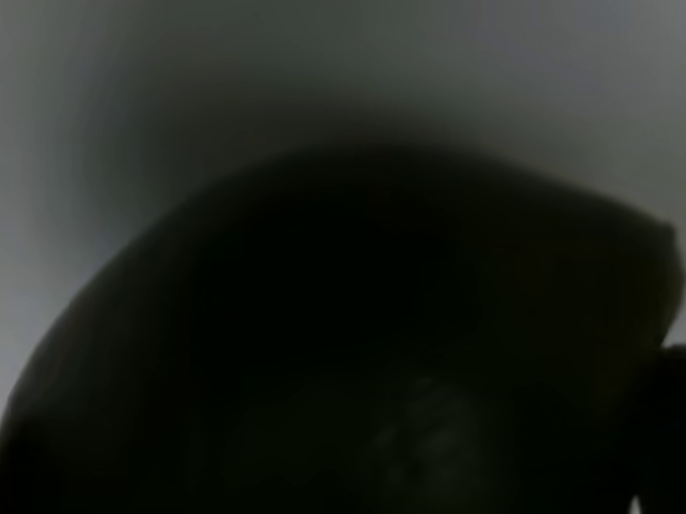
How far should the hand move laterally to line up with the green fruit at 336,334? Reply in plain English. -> The left-right offset of the green fruit at 336,334 with respect to the end effector is 4 millimetres to the right.
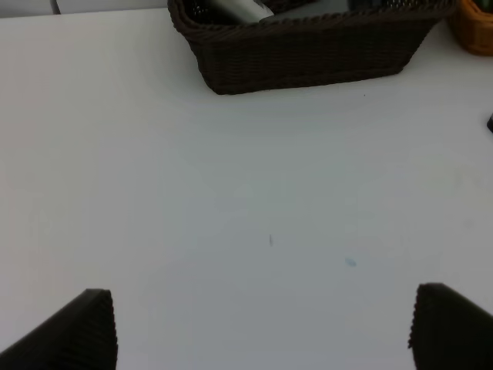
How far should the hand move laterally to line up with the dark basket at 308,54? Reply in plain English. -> The left-right offset of the dark basket at 308,54 with respect to the end effector is 61 millimetres to the right.
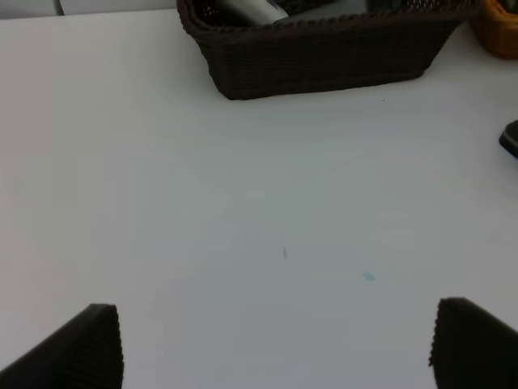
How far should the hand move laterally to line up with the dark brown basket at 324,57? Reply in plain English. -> The left-right offset of the dark brown basket at 324,57 with respect to the end effector is 61 millimetres to the right.
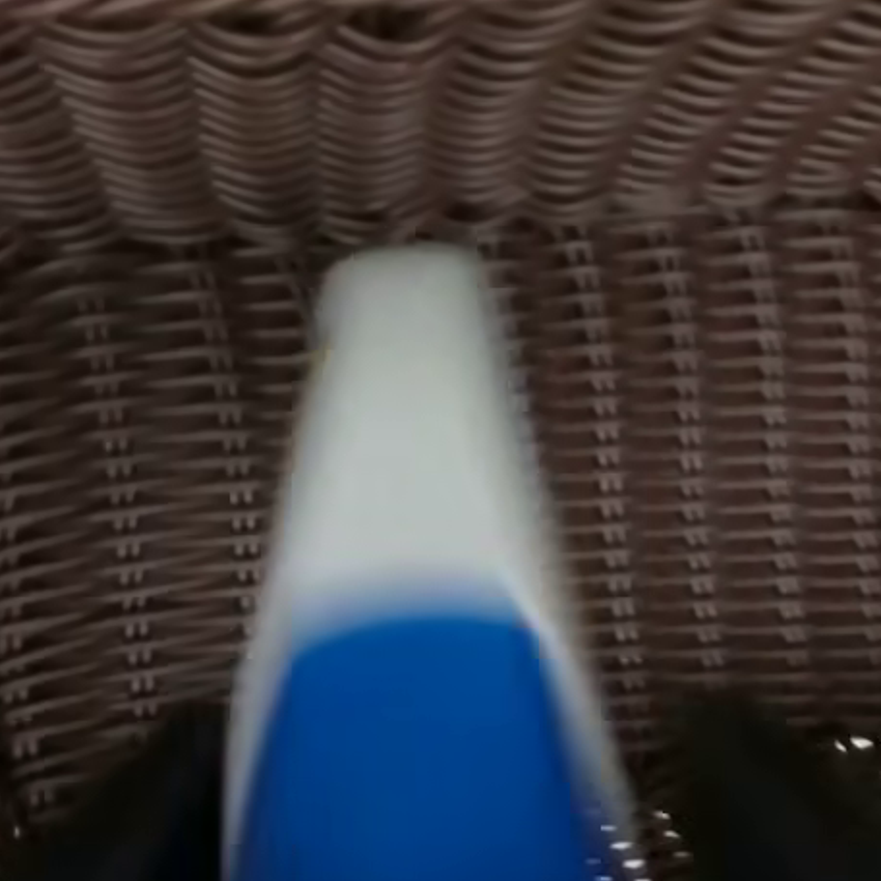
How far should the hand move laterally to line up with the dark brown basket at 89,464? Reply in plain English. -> The left-right offset of the dark brown basket at 89,464 with respect to the end effector is 74 millimetres to the left.
